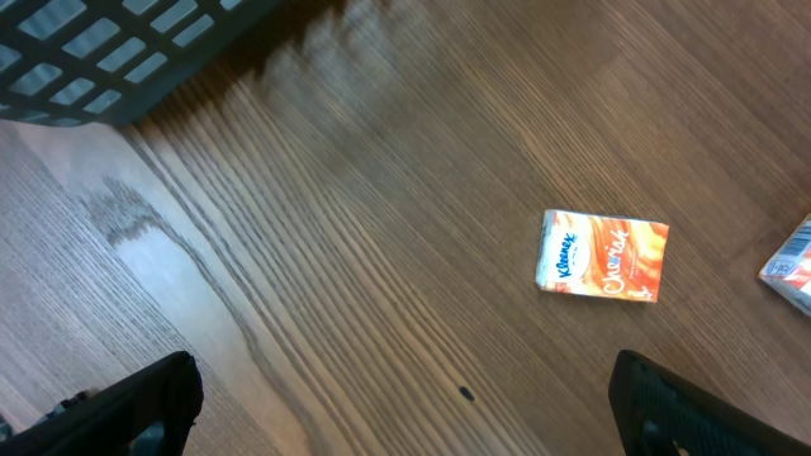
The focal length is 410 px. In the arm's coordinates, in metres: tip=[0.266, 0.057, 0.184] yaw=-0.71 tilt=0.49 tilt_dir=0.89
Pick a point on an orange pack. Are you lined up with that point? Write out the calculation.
Orange pack: pixel (601, 251)
Where the gripper would land: (410, 286)
Error right in the image: about 0.120 m
Error up in the image: about 0.026 m
Image right, in the arm's axes = (cos(yaw), sin(yaw)) = (cos(-0.71), sin(-0.71)) = (0.758, -0.652)
Image up, in the arm's axes = (-sin(yaw), cos(yaw)) = (0.652, 0.758)
Move = error right * image right + error up * image up = 0.120 * (0.758, -0.652) + 0.026 * (0.652, 0.758) = (0.108, -0.059) m
Goal = tip + move = (0.266, 0.057) + (0.108, -0.059) = (0.374, -0.002) m
Length of the move = sqrt(0.108^2 + (-0.059)^2) = 0.123 m
Lined up (within 0.02 m)? 0.123 >= 0.02, so no
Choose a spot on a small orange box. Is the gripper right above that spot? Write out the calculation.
Small orange box: pixel (787, 270)
Where the gripper would land: (410, 286)
Error right in the image: about 0.242 m
Error up in the image: about 0.014 m
Image right, in the arm's axes = (cos(yaw), sin(yaw)) = (cos(-0.71), sin(-0.71)) = (0.758, -0.652)
Image up, in the arm's axes = (-sin(yaw), cos(yaw)) = (0.652, 0.758)
Move = error right * image right + error up * image up = 0.242 * (0.758, -0.652) + 0.014 * (0.652, 0.758) = (0.193, -0.147) m
Goal = tip + move = (0.266, 0.057) + (0.193, -0.147) = (0.459, -0.090) m
Length of the move = sqrt(0.193^2 + (-0.147)^2) = 0.243 m
Lined up (within 0.02 m)? 0.243 >= 0.02, so no
